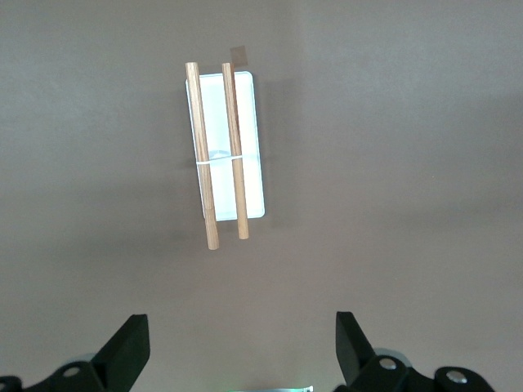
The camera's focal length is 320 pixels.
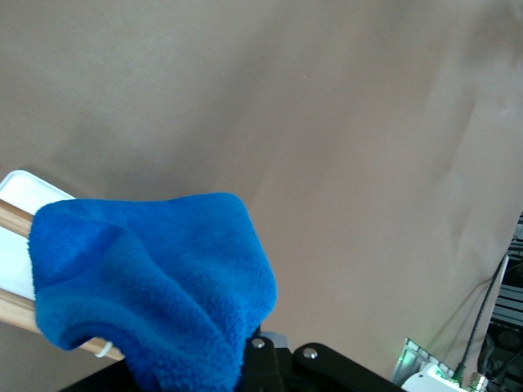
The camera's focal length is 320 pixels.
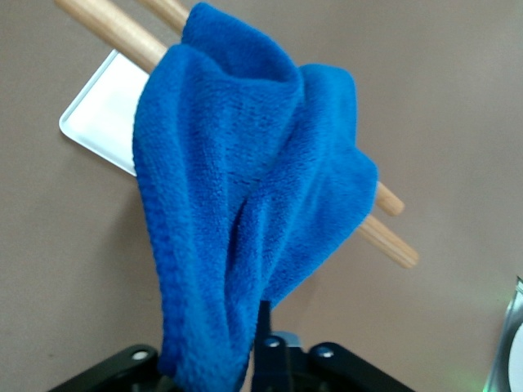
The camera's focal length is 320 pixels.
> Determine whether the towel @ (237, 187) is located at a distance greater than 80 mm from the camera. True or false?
true
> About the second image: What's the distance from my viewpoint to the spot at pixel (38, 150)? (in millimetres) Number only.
298
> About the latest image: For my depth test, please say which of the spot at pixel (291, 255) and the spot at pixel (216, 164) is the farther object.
spot at pixel (291, 255)
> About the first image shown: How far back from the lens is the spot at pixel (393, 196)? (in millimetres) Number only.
556
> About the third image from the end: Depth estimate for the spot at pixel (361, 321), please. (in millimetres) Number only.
616
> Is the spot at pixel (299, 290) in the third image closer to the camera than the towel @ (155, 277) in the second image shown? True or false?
false
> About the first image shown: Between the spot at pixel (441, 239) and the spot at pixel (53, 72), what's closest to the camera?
spot at pixel (53, 72)
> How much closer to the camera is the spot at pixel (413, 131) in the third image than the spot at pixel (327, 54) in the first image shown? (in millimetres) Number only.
93
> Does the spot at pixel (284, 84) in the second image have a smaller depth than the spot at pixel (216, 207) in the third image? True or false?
false
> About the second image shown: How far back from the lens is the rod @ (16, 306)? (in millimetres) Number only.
184
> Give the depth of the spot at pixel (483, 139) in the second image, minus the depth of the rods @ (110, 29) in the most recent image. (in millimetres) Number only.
579
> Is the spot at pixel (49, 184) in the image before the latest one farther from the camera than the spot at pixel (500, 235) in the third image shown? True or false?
false
